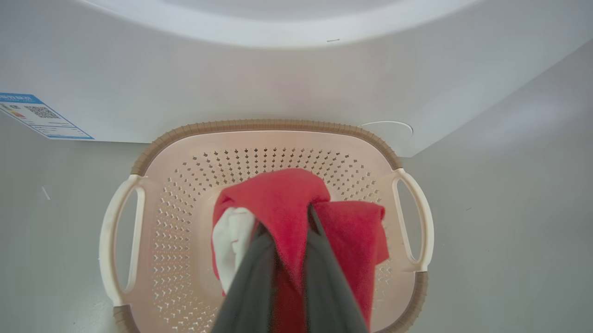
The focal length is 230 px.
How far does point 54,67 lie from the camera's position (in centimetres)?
20.7

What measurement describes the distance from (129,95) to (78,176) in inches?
7.32

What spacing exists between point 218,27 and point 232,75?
54 millimetres

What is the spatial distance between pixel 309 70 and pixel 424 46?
0.111 meters

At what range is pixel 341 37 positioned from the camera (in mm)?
196

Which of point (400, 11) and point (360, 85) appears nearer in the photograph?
point (400, 11)

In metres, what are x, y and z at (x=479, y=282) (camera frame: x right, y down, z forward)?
(0.369, 0.209, 0.442)

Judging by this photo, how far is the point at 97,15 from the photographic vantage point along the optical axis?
16.2 centimetres

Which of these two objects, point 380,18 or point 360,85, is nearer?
point 380,18

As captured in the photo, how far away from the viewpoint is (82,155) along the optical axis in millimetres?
344

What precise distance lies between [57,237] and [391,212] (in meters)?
0.452

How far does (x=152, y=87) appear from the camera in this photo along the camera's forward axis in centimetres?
24.5

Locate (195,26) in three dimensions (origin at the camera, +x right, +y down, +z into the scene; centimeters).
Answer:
(-8.5, -12.8, 18.0)

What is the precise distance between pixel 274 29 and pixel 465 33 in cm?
17.0

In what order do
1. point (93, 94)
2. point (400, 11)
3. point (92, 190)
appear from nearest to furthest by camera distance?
point (400, 11) → point (93, 94) → point (92, 190)

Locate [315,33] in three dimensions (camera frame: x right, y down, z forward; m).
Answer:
(0.016, -0.127, 0.191)

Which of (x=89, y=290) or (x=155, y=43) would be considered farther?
(x=89, y=290)

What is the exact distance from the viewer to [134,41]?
188mm

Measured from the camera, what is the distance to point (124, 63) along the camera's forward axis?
21.0 centimetres

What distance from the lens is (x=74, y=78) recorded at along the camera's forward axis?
225 mm

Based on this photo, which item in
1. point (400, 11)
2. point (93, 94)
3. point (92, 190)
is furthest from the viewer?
point (92, 190)

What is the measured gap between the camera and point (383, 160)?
261mm

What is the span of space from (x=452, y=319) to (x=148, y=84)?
0.607 m
